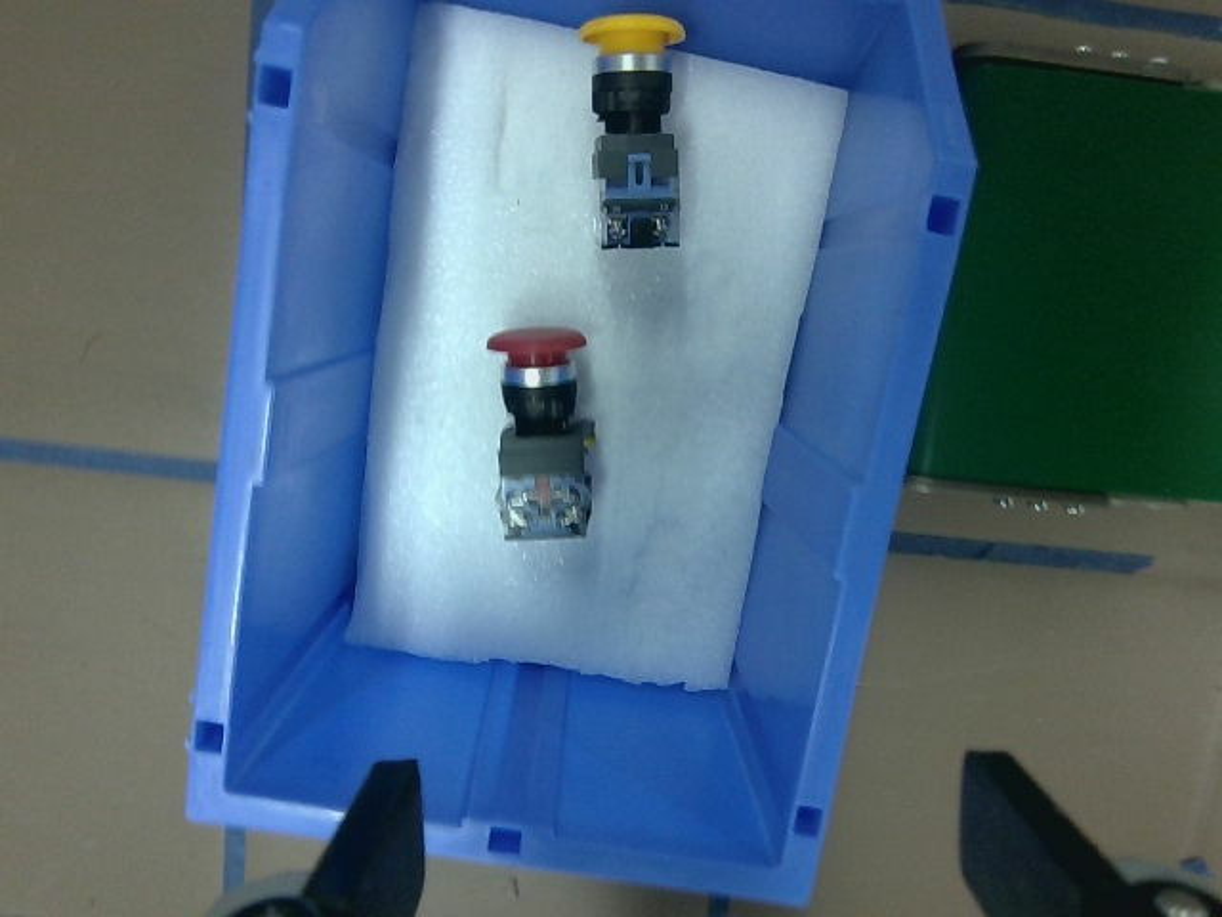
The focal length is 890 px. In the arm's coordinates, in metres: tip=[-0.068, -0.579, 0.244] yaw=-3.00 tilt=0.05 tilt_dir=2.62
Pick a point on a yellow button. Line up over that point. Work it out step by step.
Yellow button: pixel (634, 33)
Where the gripper would land: (628, 524)
Error right in the image ~ 0.003 m
Error up in the image ~ 0.184 m
Image right, in the arm's axes = (cos(yaw), sin(yaw)) = (cos(-3.00), sin(-3.00)) = (-0.990, -0.141)
Image up, in the arm's axes = (-sin(yaw), cos(yaw)) = (0.141, -0.990)
Move = error right * image right + error up * image up = 0.003 * (-0.990, -0.141) + 0.184 * (0.141, -0.990) = (0.023, -0.183) m
Goal = tip + move = (-0.068, -0.579) + (0.023, -0.183) = (-0.045, -0.762) m
Distance to move = sqrt(0.023**2 + (-0.183)**2) = 0.184 m
Lined up before moving (within 0.02 m)? 0.184 >= 0.02, so no
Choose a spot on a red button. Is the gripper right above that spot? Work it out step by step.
Red button: pixel (527, 344)
Where the gripper would land: (628, 524)
Error right in the image ~ -0.038 m
Error up in the image ~ 0.077 m
Image right, in the arm's axes = (cos(yaw), sin(yaw)) = (cos(-3.00), sin(-3.00)) = (-0.990, -0.141)
Image up, in the arm's axes = (-sin(yaw), cos(yaw)) = (0.141, -0.990)
Move = error right * image right + error up * image up = -0.038 * (-0.990, -0.141) + 0.077 * (0.141, -0.990) = (0.048, -0.071) m
Goal = tip + move = (-0.068, -0.579) + (0.048, -0.071) = (-0.020, -0.650) m
Distance to move = sqrt(0.048**2 + (-0.071)**2) = 0.086 m
Lined up (within 0.02 m)? 0.086 >= 0.02, so no
